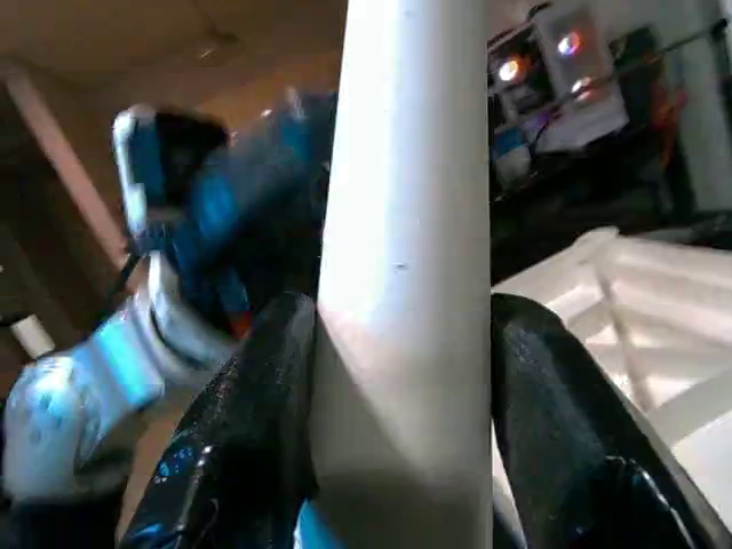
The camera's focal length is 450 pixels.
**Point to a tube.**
400,206

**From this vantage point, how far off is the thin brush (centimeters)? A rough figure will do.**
I can't answer that: there isn't a thin brush in the photo.

